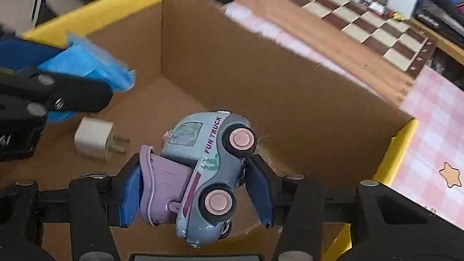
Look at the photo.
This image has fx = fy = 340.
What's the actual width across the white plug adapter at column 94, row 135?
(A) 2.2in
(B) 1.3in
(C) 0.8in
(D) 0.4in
B
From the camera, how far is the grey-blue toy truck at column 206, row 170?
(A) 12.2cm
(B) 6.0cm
A
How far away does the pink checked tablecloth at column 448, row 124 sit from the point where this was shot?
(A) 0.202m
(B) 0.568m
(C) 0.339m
C
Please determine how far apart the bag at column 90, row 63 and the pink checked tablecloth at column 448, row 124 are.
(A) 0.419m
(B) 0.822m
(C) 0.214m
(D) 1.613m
A
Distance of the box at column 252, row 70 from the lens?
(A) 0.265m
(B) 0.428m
A
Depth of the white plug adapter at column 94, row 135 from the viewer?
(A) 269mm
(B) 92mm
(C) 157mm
A
